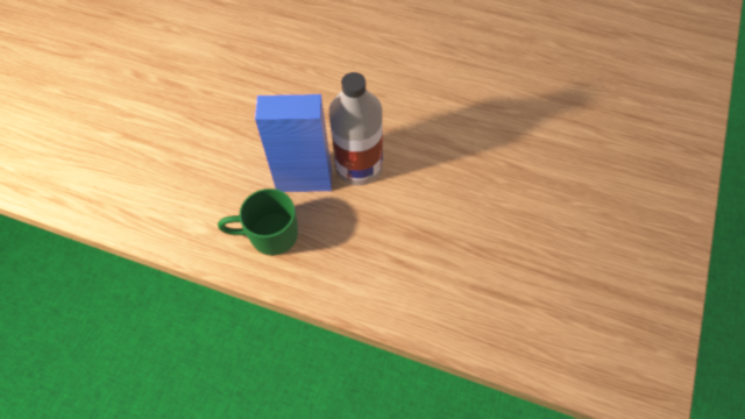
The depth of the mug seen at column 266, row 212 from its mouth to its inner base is 6.0 cm.
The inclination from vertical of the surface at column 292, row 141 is 0°.
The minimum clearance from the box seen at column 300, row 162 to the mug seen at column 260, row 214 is 3.1 cm.
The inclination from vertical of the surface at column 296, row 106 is 90°.
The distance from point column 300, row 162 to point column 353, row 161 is 7.1 cm.
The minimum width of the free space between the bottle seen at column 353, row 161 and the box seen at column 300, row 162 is 0.6 cm.
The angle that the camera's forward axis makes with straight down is 29°.
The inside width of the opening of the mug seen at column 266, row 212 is 6.8 cm.
